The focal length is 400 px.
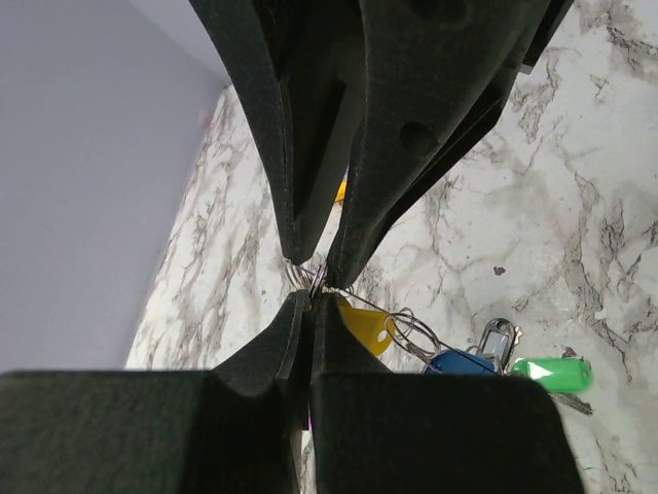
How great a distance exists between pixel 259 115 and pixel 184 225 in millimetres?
639

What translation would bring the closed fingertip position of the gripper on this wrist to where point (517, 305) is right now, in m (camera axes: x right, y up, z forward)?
(0.146, -0.021, 0.153)

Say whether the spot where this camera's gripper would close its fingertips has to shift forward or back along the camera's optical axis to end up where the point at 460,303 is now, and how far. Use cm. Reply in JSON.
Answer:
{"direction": "forward", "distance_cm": 18.1}

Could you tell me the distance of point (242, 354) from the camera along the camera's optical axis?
3.50 inches

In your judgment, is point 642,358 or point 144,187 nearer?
point 642,358

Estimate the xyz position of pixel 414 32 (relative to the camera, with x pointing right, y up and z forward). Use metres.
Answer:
(0.011, 0.031, 0.056)

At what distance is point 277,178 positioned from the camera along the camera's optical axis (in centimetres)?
11.3

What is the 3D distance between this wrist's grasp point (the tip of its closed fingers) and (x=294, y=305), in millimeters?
22

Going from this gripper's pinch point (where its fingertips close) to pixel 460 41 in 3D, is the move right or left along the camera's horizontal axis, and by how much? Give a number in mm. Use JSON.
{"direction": "right", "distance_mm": 24}

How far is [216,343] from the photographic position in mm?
504

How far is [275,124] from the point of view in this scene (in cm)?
9.6

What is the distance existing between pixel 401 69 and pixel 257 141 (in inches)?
2.03

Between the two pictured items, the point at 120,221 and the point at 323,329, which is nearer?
the point at 323,329

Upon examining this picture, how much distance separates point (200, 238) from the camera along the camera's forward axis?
637 millimetres

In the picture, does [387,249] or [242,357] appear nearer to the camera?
[242,357]

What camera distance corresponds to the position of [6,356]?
523 millimetres

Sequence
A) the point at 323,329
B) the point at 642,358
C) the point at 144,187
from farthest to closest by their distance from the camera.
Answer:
1. the point at 144,187
2. the point at 642,358
3. the point at 323,329

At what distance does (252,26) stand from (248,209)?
52.4cm

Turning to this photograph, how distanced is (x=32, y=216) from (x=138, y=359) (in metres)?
0.25

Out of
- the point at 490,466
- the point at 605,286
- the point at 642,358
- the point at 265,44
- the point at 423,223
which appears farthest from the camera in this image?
the point at 423,223

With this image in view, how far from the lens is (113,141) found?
66.2 cm

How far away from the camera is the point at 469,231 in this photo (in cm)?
35.2

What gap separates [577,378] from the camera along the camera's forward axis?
0.838 ft

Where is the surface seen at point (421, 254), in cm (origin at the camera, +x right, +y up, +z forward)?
(8.2, -0.2, 37.3)

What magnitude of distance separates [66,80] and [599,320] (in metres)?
0.75

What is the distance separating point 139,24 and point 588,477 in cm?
88.1

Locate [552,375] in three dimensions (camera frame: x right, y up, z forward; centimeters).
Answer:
(14.5, -8.1, 26.3)
